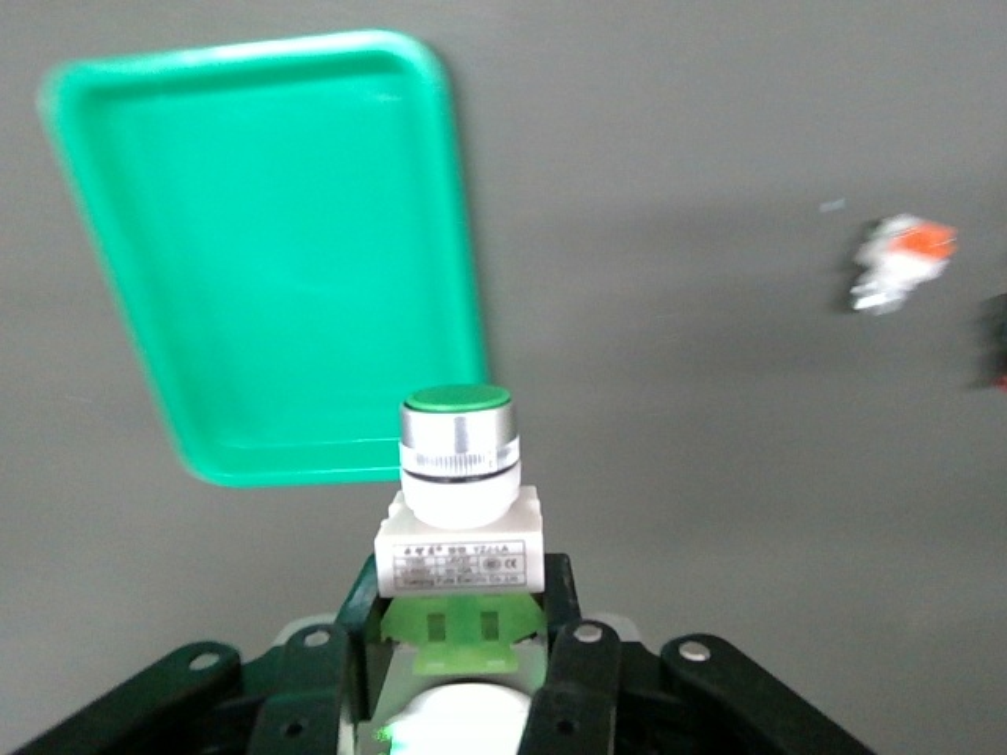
How wide must the gripper open to fit around the green tray near x=268, y=187? Measure in inches. Round it.
About 11 in.

please estimate depth for the green tray near x=268, y=187
Measure in inches. Round it.
About 17 in.

how far the green tray near x=268, y=187 from the green button near x=446, y=400
Measure in inches. Round it.
About 14 in.

